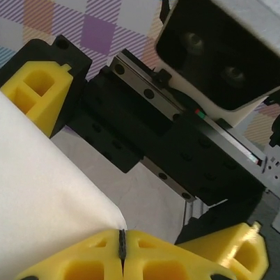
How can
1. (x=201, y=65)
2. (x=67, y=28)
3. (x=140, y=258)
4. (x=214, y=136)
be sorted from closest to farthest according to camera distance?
1. (x=140, y=258)
2. (x=201, y=65)
3. (x=214, y=136)
4. (x=67, y=28)

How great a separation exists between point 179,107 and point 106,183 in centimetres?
62.2

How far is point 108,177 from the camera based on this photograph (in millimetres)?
757

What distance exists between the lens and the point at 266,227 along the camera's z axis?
0.123 m

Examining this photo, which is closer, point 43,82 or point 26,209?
point 26,209

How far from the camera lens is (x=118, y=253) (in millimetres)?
73

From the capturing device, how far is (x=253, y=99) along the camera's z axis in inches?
3.91

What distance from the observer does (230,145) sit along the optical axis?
135mm

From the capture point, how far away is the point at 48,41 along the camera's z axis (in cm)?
77.9

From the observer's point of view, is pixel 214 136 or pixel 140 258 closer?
pixel 140 258

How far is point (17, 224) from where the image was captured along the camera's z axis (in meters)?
0.077

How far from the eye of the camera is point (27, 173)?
0.080 m

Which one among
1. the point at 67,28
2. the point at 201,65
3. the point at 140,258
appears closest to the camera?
the point at 140,258

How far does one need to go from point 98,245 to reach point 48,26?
2.623 ft

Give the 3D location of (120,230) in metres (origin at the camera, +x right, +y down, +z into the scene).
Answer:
(-0.006, 0.030, 0.090)

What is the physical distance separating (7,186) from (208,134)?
91 millimetres

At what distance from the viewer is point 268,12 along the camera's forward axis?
7.8cm

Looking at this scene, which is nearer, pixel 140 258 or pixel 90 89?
pixel 140 258

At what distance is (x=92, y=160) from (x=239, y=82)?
716 millimetres

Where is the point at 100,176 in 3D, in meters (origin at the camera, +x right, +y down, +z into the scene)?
(-0.109, 0.101, 0.751)

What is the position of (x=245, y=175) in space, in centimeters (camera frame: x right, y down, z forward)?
(5.0, 1.7, 13.5)

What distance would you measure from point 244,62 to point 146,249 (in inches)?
2.51
